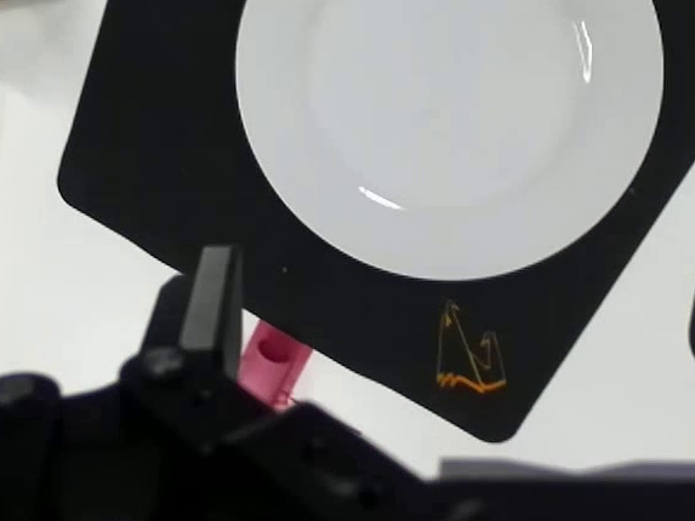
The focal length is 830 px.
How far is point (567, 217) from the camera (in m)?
0.47
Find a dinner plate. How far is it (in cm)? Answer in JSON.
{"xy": [448, 68], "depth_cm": 48.1}
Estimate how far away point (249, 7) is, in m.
0.50
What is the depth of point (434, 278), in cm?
50.5
